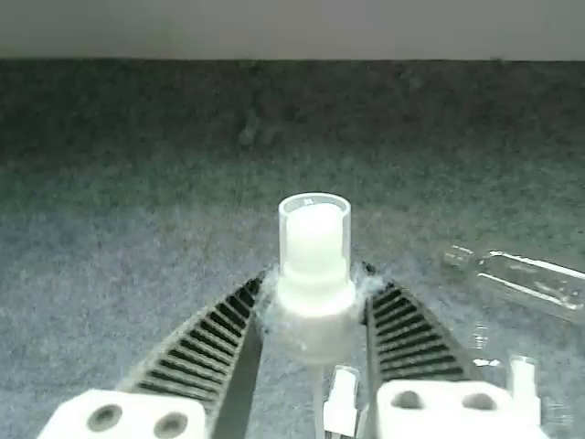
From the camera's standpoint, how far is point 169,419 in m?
0.072

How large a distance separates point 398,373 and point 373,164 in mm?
291

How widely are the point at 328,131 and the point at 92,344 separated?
25.7 centimetres

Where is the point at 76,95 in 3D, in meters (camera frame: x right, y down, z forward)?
(-0.204, -0.115, 0.390)

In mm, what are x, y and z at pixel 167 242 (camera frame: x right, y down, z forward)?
(-101, 20, 333)

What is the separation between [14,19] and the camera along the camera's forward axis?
1.262 ft

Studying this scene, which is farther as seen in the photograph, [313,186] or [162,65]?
[162,65]

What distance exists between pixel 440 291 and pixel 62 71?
15.68 inches

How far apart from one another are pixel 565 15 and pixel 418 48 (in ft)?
0.427

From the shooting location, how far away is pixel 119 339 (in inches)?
11.93

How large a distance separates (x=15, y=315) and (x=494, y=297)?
0.360 meters

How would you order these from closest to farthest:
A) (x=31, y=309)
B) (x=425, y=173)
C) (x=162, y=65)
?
(x=31, y=309) → (x=425, y=173) → (x=162, y=65)

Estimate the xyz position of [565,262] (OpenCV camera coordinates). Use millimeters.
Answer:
(213, 35, 323)

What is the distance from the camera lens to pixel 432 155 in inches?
14.31

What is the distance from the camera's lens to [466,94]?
38.7 centimetres

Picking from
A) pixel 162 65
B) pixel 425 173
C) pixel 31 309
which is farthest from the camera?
pixel 162 65

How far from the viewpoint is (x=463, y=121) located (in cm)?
37.6

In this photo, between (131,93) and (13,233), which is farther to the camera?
(131,93)

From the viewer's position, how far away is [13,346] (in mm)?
301

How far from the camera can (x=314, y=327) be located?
11.1cm

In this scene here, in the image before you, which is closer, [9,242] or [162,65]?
[9,242]

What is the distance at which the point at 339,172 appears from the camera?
35.8cm

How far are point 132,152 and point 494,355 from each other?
333 millimetres
